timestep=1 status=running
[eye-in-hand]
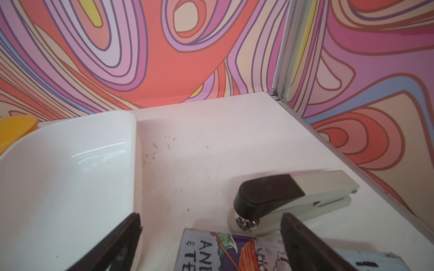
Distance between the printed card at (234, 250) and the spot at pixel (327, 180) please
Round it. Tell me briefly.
approx 5 inches
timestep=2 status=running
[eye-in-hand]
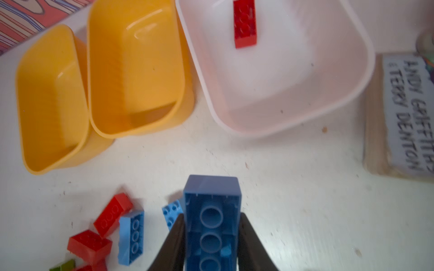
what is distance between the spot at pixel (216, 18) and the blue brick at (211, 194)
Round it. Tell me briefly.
Straight line: 11 inches.
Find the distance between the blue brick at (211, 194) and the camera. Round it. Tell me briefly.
That's 3 inches.
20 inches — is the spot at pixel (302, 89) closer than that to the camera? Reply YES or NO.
YES
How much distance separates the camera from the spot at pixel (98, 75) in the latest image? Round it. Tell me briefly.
About 10 inches.
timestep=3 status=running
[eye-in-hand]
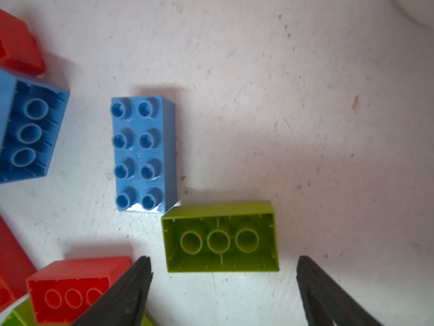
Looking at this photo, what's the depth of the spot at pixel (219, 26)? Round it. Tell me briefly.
Approximately 4 inches.
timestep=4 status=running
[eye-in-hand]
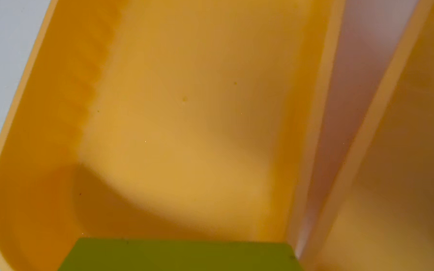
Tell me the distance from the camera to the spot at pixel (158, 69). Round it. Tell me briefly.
Depth: 9 inches.
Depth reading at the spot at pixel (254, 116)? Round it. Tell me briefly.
9 inches from the camera.
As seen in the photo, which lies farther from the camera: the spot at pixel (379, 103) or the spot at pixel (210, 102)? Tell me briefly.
The spot at pixel (210, 102) is the farther one.
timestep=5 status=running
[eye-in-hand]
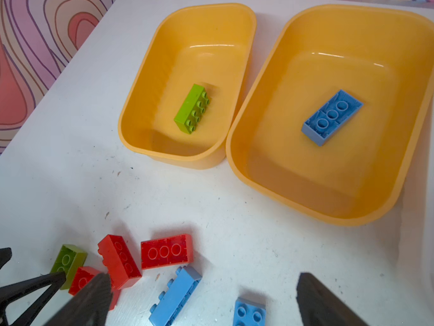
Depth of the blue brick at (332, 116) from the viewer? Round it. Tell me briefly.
The camera is 11 inches from the blue brick at (332, 116).
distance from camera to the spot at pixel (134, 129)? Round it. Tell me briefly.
The depth is 12 inches.
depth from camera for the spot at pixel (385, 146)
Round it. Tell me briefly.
Somewhere near 10 inches.
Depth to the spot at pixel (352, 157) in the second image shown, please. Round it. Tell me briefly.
7 inches or so.
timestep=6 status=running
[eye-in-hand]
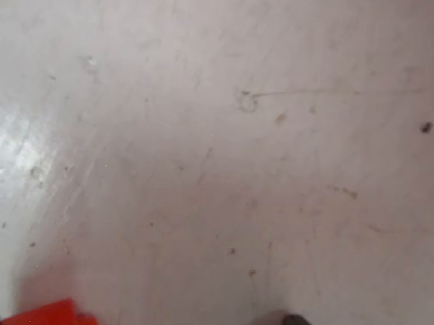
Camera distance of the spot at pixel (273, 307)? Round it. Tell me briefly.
About 4 inches from the camera.
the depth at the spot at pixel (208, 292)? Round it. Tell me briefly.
It's about 4 inches away.
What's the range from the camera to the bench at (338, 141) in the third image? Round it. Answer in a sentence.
The bench at (338, 141) in the third image sits about 4 inches away.
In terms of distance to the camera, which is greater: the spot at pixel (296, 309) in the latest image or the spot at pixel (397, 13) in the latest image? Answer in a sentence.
I'd go with the spot at pixel (296, 309) in the latest image.
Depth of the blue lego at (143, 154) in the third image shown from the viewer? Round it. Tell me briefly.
4 inches from the camera.
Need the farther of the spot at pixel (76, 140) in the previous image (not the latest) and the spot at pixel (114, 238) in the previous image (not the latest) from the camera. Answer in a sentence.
The spot at pixel (76, 140) in the previous image (not the latest) is deeper.
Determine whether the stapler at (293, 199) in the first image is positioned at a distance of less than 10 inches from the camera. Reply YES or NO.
YES
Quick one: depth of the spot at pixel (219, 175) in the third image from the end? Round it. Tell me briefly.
Somewhere near 8 inches.
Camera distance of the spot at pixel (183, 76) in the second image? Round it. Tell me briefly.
8 inches.
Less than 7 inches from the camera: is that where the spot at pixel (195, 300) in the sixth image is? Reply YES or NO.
YES
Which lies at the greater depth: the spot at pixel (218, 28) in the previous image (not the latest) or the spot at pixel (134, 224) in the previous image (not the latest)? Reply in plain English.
the spot at pixel (218, 28) in the previous image (not the latest)
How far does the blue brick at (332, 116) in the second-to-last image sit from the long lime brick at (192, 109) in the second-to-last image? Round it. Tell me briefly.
~7 inches
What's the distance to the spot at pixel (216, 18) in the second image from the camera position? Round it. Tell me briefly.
10 inches or so.
